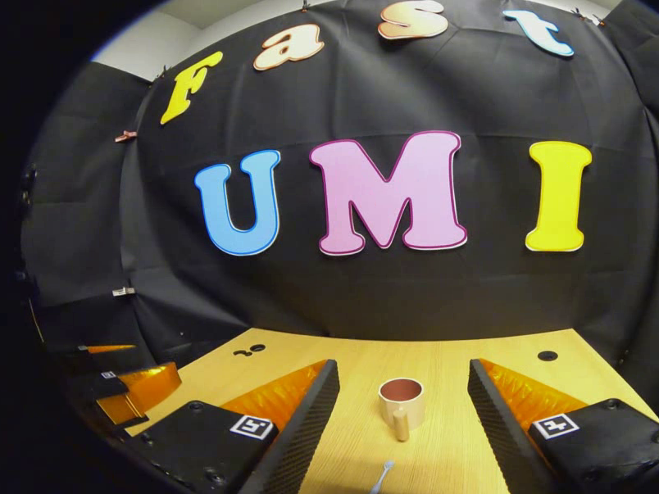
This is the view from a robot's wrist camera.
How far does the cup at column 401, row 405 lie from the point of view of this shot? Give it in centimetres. Its depth is about 32.8 cm.
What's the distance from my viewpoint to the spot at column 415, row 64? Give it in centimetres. Its depth is about 47.5 cm.
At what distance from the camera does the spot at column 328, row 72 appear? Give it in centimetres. Roughly 55.1 cm from the viewpoint.
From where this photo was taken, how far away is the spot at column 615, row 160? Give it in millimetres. The camera is 316 mm from the spot at column 615, row 160.
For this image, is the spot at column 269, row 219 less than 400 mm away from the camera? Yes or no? No
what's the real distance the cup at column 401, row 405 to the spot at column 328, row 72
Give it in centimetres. Close to 83.6 cm.
